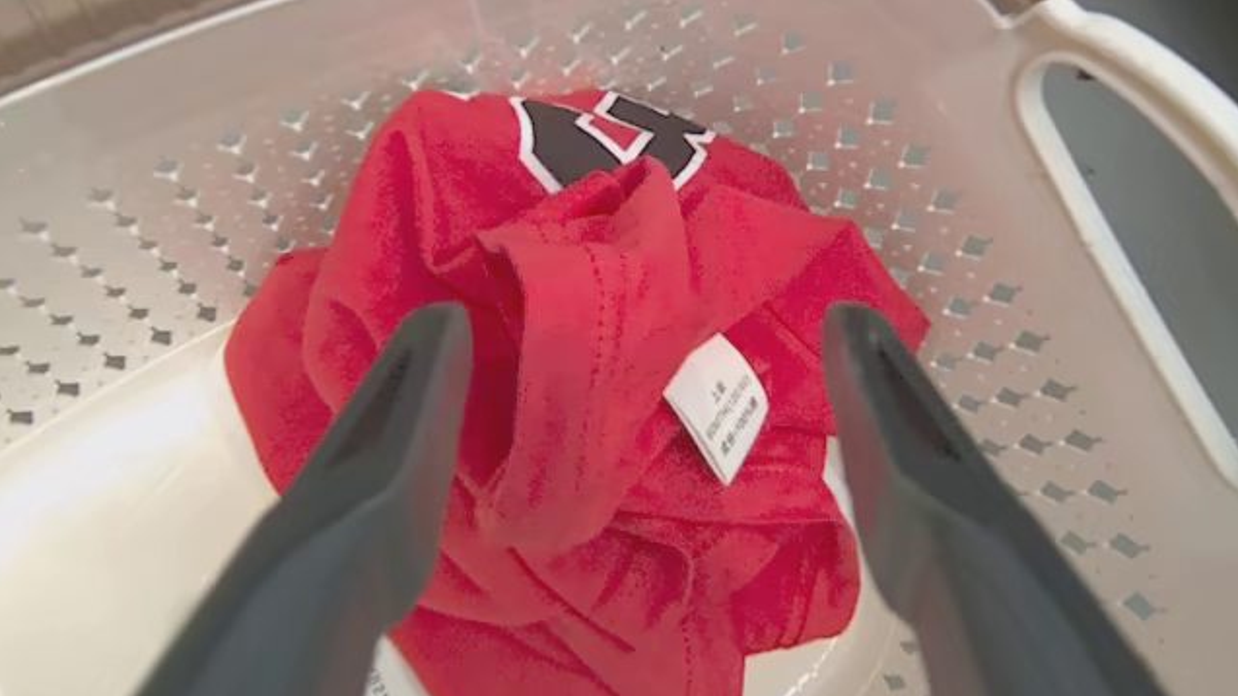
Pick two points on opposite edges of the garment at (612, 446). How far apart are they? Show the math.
Actual size ≈ 14.3 cm
Edges: (374, 138), (769, 648)
Size in the image = √((769 − 374)² + (648 − 138)²) = 645 px
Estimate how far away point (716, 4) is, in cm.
20.5
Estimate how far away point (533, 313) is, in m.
0.151
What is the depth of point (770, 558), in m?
0.209
